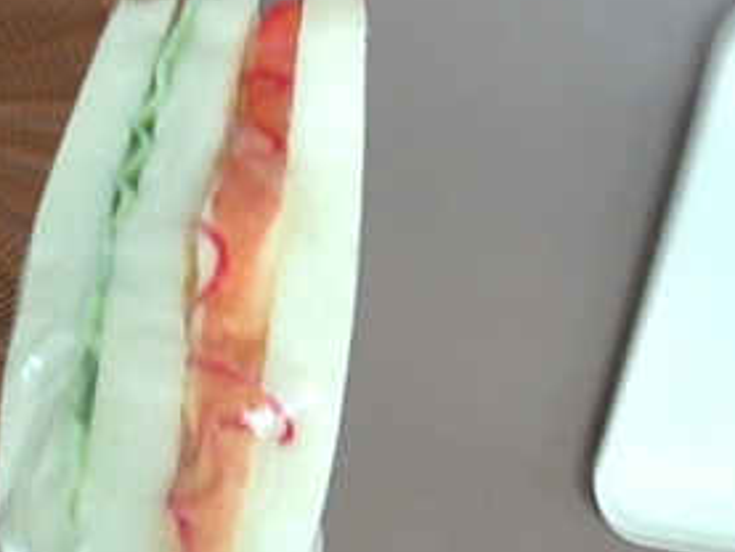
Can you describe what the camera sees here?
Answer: A wrapped sandwich on white bread, with green and orange-red fillings, takes up the left side of the view. Beside it is a plain grey surface, and a white object with a rounded corner is partly visible on the right. A brown textured area shows at the left edge.
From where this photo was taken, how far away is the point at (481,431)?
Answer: Roughly 50.7 cm from the viewpoint.
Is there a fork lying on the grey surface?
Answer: No, there is no fork in view.
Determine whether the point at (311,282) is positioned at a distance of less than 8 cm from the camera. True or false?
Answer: False
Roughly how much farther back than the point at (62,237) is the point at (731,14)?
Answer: 31.5 cm farther.
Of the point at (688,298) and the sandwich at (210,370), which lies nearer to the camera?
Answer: The closer one is the sandwich at (210,370).
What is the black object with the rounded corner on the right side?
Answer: It's white, not black; what it is isn't clear.
